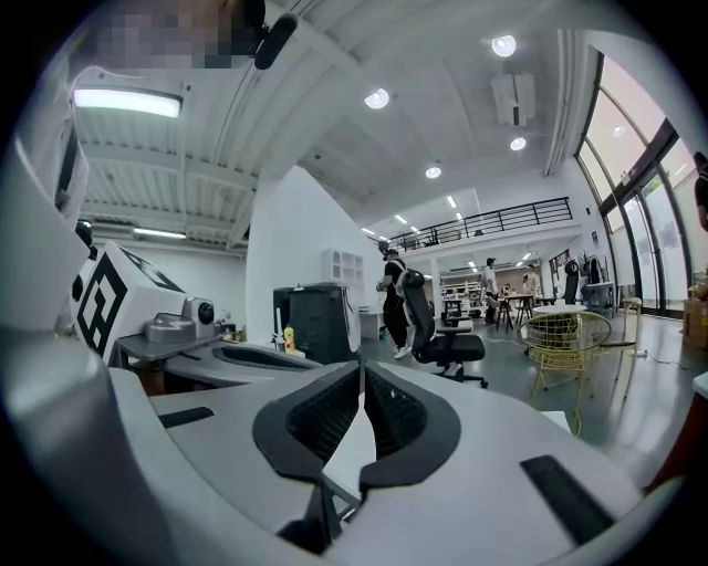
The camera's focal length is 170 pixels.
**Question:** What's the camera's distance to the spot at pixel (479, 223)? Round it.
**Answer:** 475 cm

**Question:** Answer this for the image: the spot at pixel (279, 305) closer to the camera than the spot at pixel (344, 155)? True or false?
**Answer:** true

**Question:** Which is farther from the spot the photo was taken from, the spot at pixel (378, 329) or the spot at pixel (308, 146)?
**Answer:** the spot at pixel (378, 329)

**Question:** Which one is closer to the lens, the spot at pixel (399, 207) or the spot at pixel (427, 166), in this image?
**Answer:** the spot at pixel (427, 166)

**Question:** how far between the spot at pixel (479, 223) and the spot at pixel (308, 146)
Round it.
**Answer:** 571 cm

